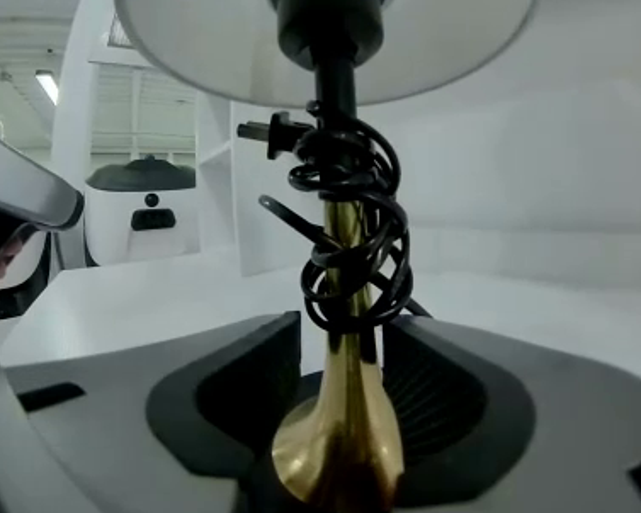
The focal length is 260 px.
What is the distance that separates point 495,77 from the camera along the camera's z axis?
0.892 feet

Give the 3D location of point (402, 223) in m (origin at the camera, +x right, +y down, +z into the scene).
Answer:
(0.034, -0.013, 0.102)

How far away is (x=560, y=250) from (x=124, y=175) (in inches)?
48.10

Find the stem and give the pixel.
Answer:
(339, 422)

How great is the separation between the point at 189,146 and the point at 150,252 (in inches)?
201.21

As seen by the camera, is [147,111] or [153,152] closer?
[147,111]

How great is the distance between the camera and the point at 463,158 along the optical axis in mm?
353

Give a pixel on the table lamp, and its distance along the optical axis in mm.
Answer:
(335, 106), 92 mm

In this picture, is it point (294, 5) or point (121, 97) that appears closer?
point (294, 5)

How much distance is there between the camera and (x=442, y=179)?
1.280 feet

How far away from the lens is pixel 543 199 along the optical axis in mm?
277

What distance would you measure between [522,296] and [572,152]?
0.205 m

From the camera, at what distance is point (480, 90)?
0.297m

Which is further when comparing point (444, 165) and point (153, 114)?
point (153, 114)

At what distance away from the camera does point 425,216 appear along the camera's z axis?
43.0 centimetres

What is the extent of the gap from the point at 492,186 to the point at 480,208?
0.039 metres

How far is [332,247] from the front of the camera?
0.340ft

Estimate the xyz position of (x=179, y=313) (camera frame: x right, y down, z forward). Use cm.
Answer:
(-18.5, 8.0, 32.5)

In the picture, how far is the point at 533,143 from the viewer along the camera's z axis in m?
0.266

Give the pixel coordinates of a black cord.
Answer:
(391, 230)
